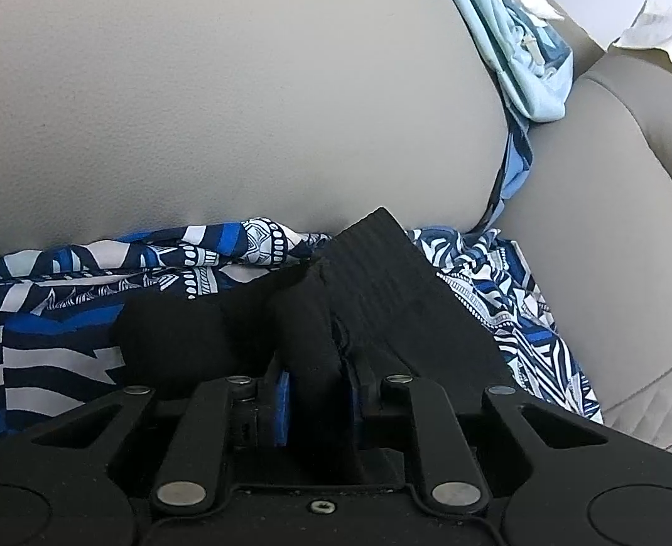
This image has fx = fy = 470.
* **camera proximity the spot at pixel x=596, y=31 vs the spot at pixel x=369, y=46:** The spot at pixel x=369, y=46.
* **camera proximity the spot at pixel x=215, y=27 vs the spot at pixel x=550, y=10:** The spot at pixel x=215, y=27.
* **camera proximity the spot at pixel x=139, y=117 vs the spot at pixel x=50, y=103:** The spot at pixel x=50, y=103.
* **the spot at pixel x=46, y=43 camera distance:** 11.3 cm.
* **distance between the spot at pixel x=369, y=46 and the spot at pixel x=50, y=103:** 19.5 cm.
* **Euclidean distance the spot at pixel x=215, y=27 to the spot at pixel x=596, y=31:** 79.3 cm.
